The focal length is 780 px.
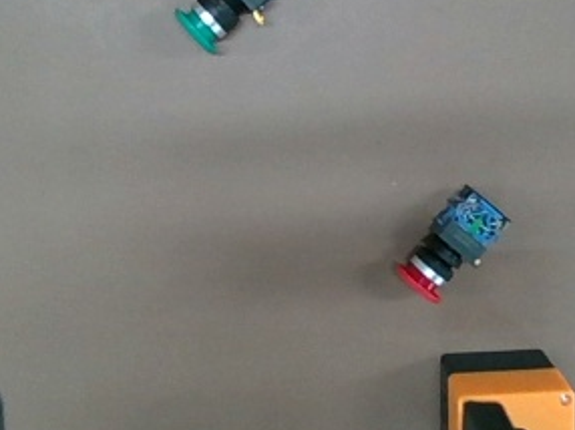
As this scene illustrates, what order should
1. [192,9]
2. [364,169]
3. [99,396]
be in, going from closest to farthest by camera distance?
[192,9]
[364,169]
[99,396]

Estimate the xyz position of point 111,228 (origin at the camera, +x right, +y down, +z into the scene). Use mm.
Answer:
(-124, 8, 554)

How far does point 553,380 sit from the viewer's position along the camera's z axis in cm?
53.8

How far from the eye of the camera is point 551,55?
1.701 ft

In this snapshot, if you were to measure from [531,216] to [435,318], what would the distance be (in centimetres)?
10.1

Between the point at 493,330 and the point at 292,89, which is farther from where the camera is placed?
the point at 493,330

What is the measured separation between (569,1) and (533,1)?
0.080ft

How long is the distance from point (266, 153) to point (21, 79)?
0.175 m

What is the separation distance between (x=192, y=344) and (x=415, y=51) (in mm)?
264

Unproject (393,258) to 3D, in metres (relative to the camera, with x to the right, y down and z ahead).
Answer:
(0.075, 0.029, 0.559)

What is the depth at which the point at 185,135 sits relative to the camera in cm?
53.5

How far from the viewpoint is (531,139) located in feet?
1.754

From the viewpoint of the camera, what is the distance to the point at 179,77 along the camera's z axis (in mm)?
524

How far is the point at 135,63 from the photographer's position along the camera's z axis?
0.521m

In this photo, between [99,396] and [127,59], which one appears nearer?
[127,59]

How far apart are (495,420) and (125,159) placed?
1.423 ft

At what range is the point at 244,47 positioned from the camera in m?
0.518

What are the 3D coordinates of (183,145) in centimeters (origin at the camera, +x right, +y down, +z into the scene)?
(-7.1, -4.9, 53.7)

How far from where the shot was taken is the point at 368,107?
529 millimetres

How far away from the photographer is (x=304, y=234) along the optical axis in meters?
0.554

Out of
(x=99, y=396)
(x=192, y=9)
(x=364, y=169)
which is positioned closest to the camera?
(x=192, y=9)

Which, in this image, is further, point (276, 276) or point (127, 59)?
point (276, 276)

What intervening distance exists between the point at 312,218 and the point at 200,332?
11.8 cm
